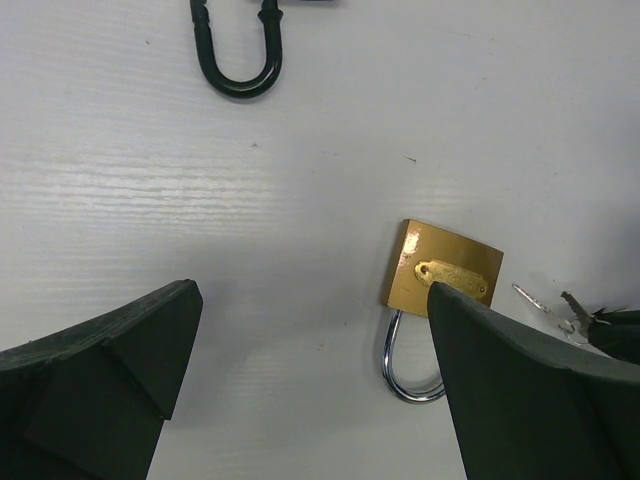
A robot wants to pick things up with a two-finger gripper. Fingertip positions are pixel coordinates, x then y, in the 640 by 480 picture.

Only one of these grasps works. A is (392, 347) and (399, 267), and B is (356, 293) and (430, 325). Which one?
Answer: B

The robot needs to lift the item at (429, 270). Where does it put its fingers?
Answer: [[360, 297], [429, 317]]

